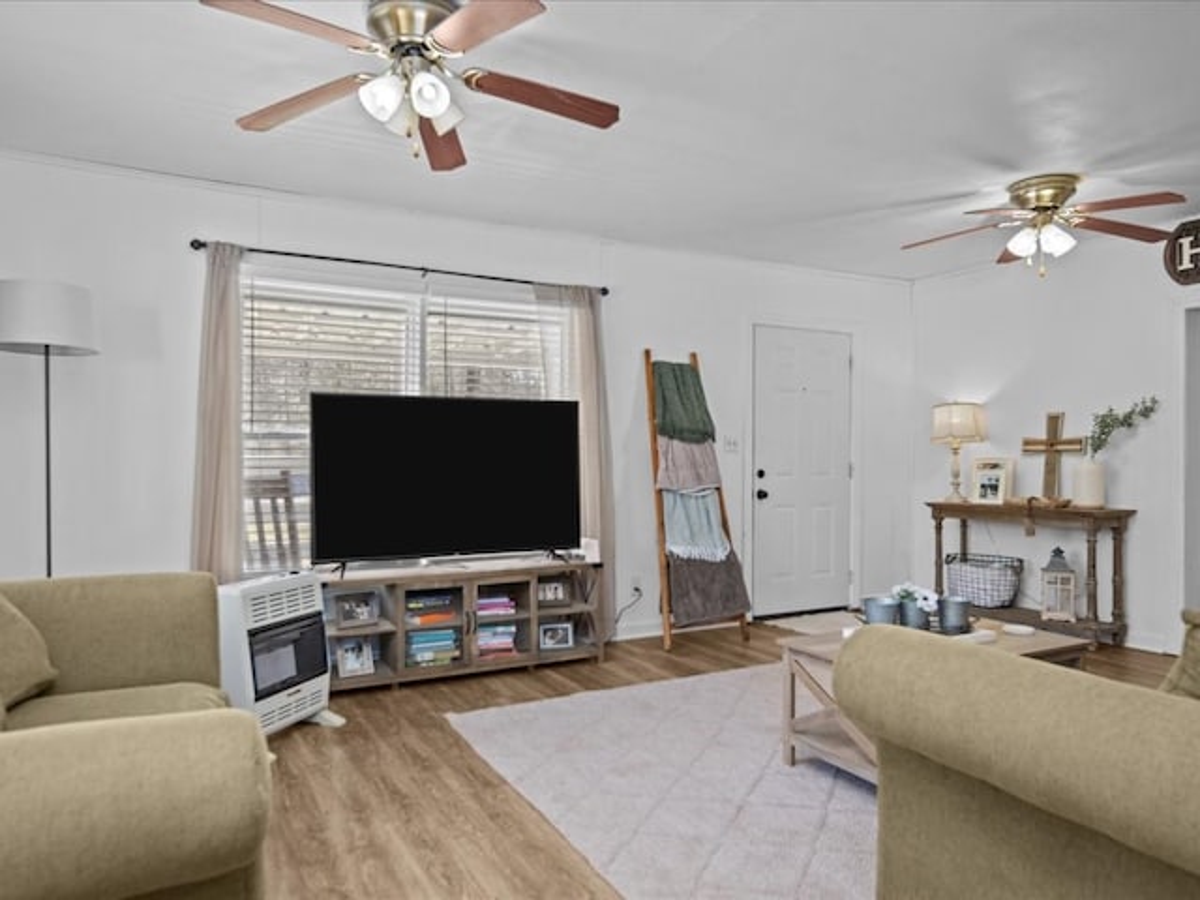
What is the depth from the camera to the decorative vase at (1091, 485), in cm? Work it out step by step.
Opposite edges: (1090, 457), (1089, 508)
Real size across the view ≈ 31.0 cm
Size in pixels = √((1090 − 1089)² + (508 − 457)²) = 51 px
Focal length ≈ 820 px
Distance from the camera = focal length × real size / size in pixels = 820 × 31.0 / 51 = 498.4 cm
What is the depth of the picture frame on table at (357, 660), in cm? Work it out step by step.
Opposite edges: (334, 657), (374, 657)
Real size across the view ≈ 19.7 cm
Size in pixels = 374 − 334 = 40 px
Distance from the camera = focal length × real size / size in pixels = 820 × 19.7 / 40 = 403.9 cm
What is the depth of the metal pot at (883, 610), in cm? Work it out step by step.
Opposite edges: (862, 610), (900, 610)
Real size across the view ≈ 14.1 cm
Size in pixels = 900 − 862 = 38 px
Distance from the camera = focal length × real size / size in pixels = 820 × 14.1 / 38 = 304.3 cm
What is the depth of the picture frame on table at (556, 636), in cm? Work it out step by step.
Opposite edges: (539, 636), (575, 636)
Real size across the view ≈ 20.0 cm
Size in pixels = 575 − 539 = 36 px
Distance from the camera = focal length × real size / size in pixels = 820 × 20.0 / 36 = 455.6 cm
